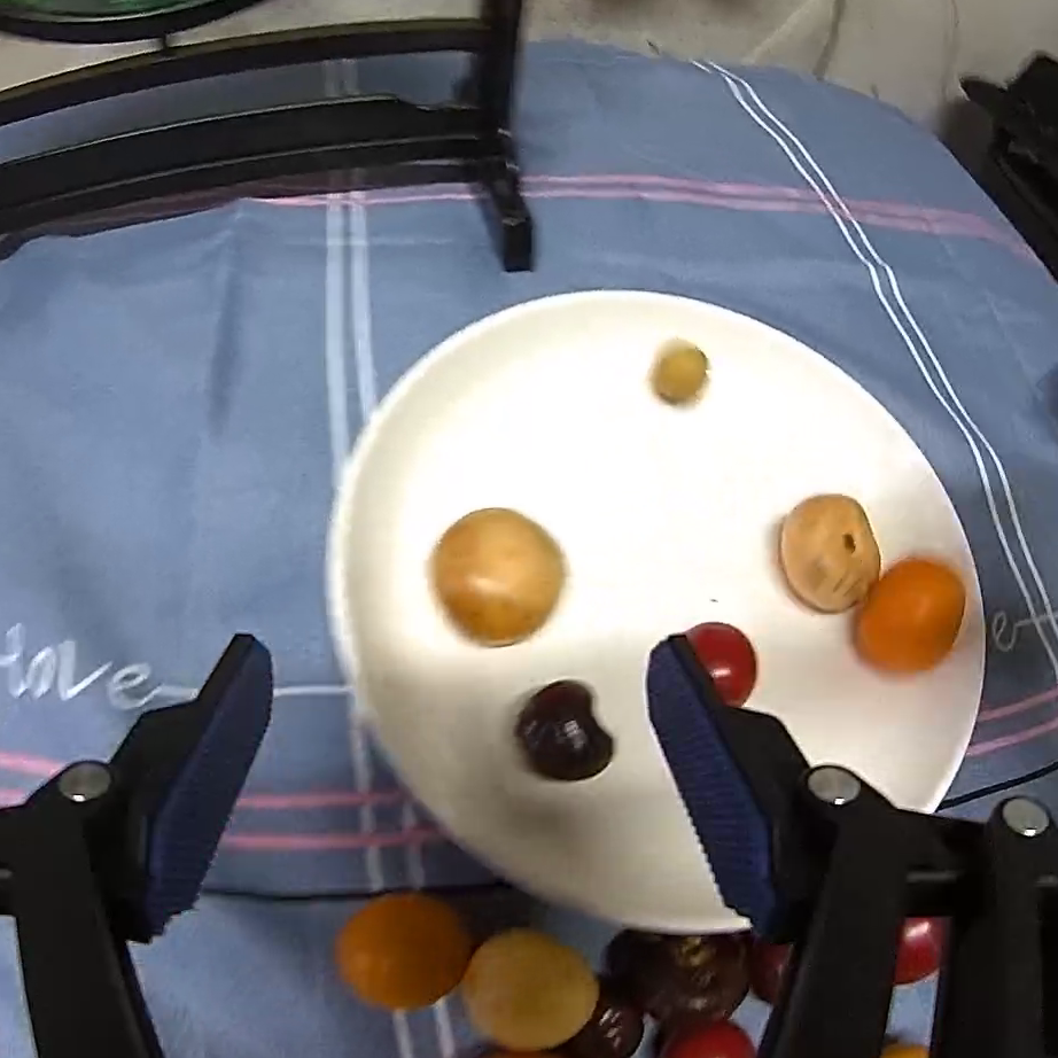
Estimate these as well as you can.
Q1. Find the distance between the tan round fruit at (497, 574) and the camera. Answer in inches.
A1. 8.6

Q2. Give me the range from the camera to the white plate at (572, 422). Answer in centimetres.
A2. 28.8

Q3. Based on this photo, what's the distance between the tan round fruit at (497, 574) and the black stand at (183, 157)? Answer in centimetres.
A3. 28.3

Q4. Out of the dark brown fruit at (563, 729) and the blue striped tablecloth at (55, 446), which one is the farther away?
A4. blue striped tablecloth

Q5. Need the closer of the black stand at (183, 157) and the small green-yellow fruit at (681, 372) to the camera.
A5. small green-yellow fruit

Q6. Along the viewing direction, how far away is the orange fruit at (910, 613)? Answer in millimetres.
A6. 214

